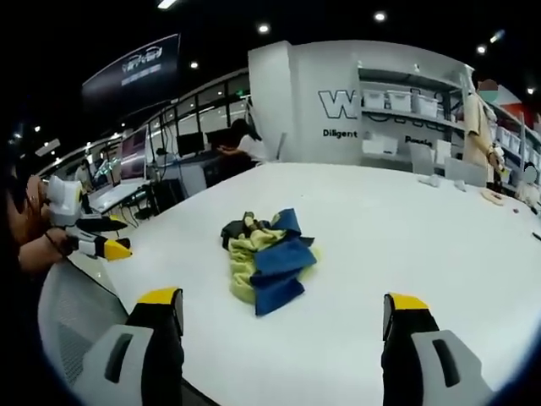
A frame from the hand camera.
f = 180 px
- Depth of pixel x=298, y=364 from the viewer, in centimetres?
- Roughly 15.2 centimetres from the viewpoint.
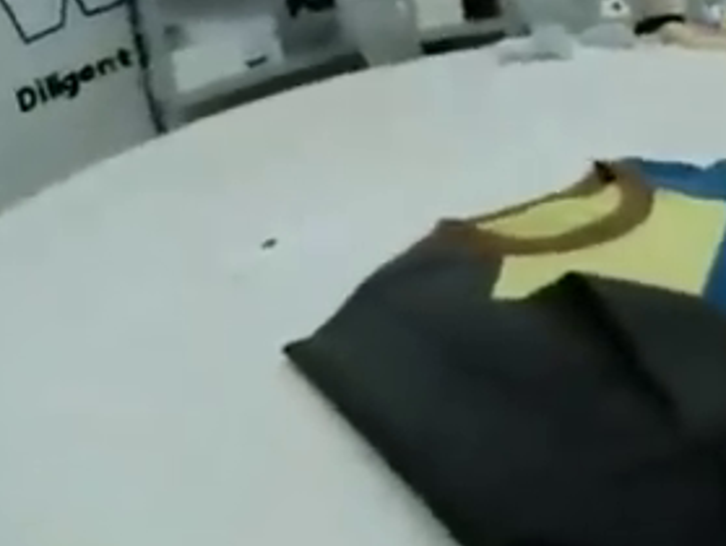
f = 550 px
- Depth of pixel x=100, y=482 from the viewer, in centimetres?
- Roughly 18.4 centimetres from the viewpoint.
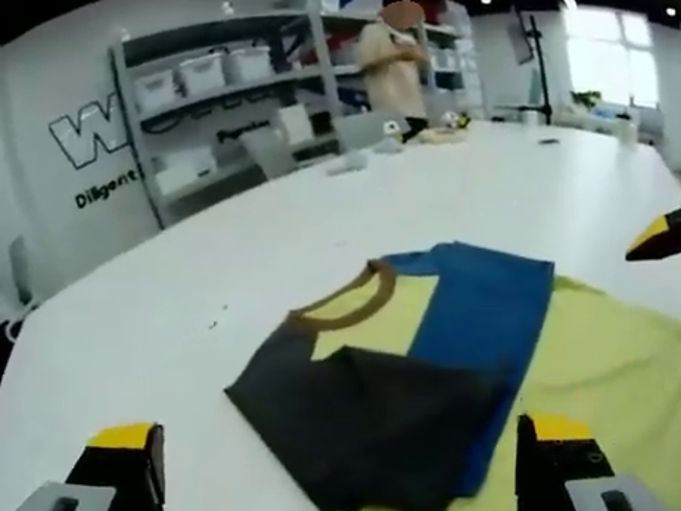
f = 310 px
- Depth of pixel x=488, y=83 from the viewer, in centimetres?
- Roughly 378.1 centimetres from the viewpoint.
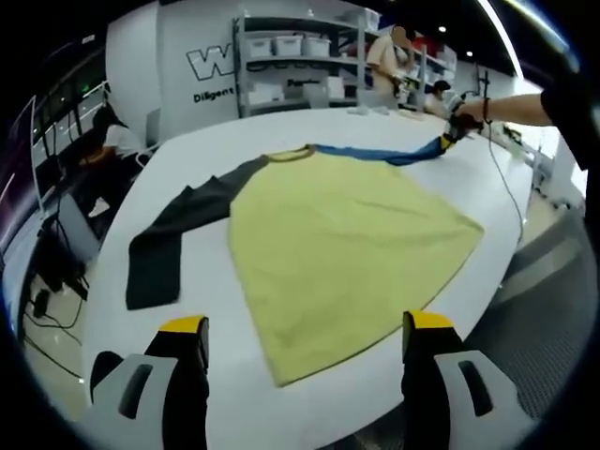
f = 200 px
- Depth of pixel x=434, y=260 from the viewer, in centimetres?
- Roughly 21.1 centimetres from the viewpoint.
